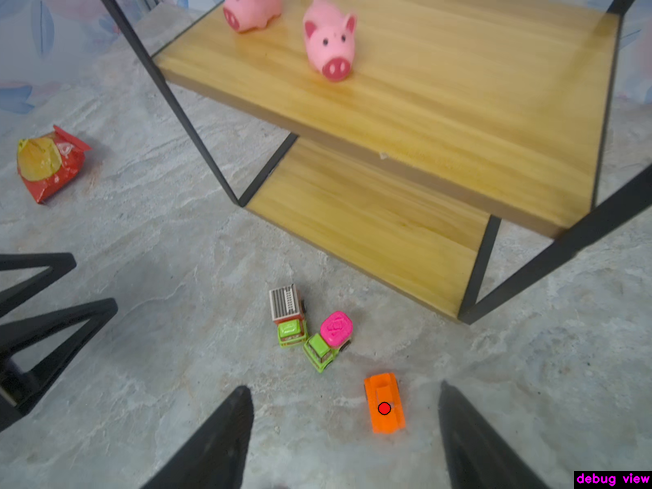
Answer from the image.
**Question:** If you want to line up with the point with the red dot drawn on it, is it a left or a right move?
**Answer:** right

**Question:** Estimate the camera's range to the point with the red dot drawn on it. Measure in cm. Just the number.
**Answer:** 23.0

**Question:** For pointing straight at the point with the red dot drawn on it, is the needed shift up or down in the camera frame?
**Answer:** down

